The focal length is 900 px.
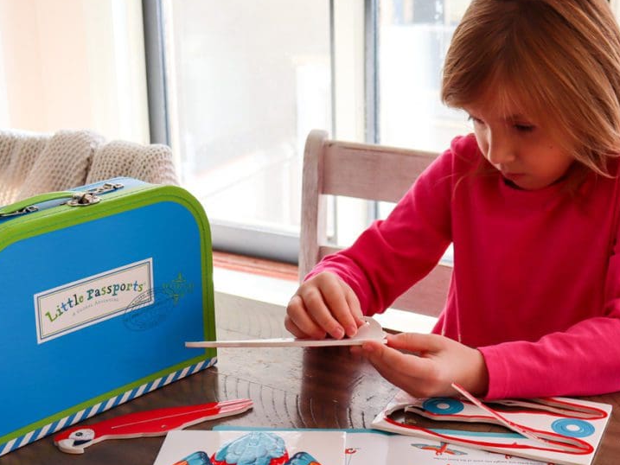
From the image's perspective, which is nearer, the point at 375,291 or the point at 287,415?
the point at 287,415

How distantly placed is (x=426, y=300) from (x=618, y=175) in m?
0.35

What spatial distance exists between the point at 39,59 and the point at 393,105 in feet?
3.34

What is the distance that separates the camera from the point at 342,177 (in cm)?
131

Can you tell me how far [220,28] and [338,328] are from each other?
1.51m

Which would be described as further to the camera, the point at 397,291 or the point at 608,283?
the point at 397,291

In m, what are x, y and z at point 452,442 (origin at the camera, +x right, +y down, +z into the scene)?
(0.13, 0.19, 0.79)

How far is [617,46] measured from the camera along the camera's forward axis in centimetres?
100

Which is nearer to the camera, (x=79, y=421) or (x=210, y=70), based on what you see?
(x=79, y=421)

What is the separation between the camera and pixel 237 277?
2.24 m

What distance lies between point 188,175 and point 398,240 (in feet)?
4.44

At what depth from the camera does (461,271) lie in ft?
3.89

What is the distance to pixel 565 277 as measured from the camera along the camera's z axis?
1.09 metres

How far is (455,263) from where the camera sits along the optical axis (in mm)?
1195

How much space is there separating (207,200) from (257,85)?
372mm

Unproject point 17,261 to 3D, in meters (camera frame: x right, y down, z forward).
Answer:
(-0.25, 0.03, 0.79)

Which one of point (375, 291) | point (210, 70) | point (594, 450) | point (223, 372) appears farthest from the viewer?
point (210, 70)

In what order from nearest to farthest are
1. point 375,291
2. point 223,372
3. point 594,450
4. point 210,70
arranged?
point 594,450, point 223,372, point 375,291, point 210,70

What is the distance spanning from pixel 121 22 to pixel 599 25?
5.25ft

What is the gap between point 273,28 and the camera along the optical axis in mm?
2183

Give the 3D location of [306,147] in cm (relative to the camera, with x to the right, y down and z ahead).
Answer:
(0, -13, 134)

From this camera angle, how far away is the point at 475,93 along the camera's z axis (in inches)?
38.4

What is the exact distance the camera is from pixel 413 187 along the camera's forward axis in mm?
1222
